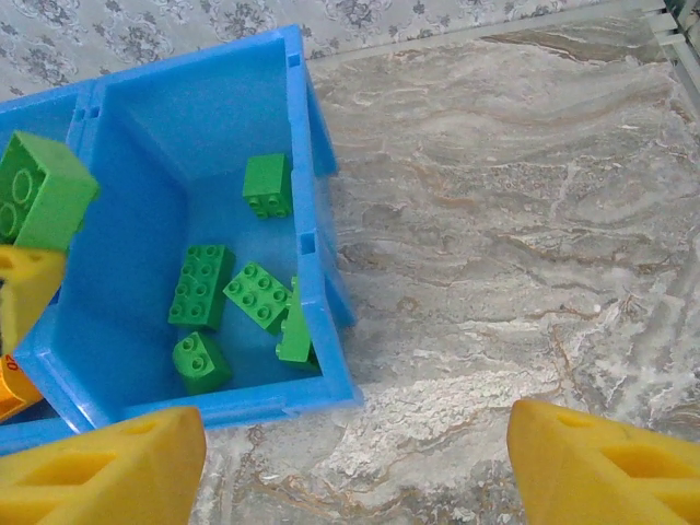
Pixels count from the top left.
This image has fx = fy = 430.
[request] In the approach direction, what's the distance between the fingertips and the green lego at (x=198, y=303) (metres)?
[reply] 0.195 m
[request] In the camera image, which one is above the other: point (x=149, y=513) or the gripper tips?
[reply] the gripper tips
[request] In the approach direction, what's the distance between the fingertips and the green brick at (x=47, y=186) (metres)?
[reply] 0.082 m
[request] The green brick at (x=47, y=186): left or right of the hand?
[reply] left
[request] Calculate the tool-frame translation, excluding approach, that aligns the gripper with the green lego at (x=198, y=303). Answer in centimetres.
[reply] left 11.0 cm and down 8.5 cm
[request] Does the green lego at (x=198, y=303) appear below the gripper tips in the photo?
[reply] no
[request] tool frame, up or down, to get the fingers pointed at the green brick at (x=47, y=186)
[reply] up
